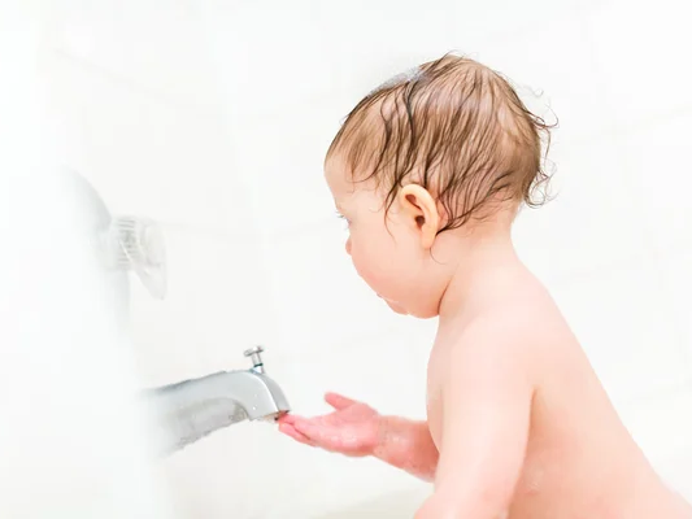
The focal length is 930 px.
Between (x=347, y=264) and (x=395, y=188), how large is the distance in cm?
73

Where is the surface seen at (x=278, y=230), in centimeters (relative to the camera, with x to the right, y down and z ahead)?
(-11, -5, 152)

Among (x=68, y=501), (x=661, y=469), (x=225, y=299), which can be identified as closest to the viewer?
(x=68, y=501)

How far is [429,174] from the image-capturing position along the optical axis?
749mm

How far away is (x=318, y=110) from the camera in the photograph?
1507mm

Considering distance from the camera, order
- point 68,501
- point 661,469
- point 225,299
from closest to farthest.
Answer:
point 68,501
point 661,469
point 225,299

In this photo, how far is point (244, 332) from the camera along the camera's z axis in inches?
52.8

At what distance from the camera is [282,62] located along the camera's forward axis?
1.54 metres

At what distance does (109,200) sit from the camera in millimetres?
1010

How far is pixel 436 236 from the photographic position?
0.78 metres

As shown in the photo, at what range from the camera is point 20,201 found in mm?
740

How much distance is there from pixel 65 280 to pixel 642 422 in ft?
2.75

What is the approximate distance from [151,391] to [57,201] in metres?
0.19

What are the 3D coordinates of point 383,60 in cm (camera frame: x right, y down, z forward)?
(6, -30, 141)

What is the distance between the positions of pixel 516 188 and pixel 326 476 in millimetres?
773

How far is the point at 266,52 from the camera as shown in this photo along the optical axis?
1545 mm

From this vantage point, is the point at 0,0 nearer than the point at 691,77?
Yes

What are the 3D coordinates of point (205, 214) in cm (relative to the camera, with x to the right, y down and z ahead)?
(-20, -6, 133)

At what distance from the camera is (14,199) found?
74 cm

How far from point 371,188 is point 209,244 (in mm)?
576

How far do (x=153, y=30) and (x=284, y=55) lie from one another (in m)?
0.28

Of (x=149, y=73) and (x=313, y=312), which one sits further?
(x=313, y=312)
